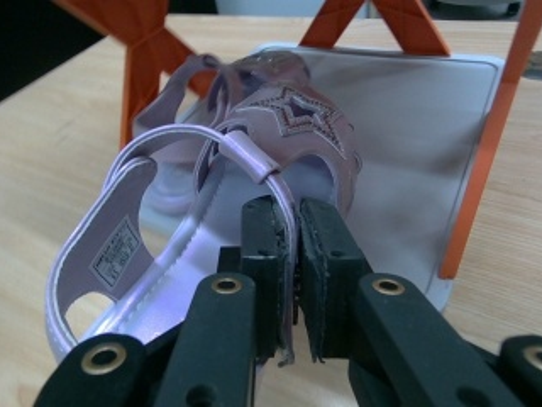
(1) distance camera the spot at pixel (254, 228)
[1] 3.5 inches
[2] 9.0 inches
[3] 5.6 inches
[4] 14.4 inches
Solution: [1]
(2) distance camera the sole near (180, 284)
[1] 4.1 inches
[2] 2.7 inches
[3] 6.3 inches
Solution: [3]
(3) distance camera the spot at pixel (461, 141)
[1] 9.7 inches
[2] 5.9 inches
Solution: [1]
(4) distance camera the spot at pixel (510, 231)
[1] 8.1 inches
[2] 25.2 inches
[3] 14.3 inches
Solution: [1]
